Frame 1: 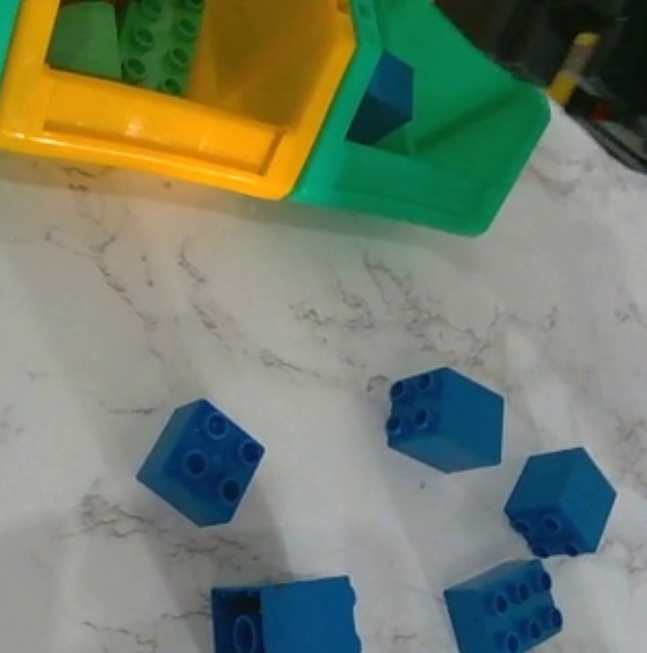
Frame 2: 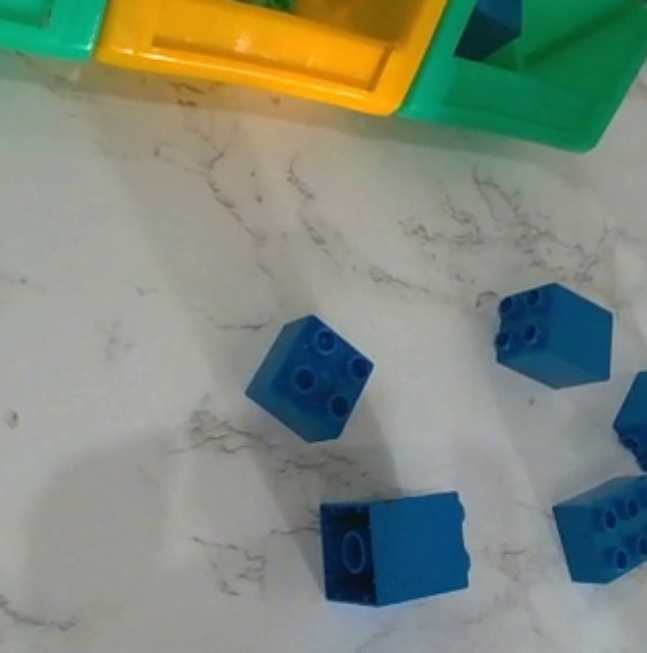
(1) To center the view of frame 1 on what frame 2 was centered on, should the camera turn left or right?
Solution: left
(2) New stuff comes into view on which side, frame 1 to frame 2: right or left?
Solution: left
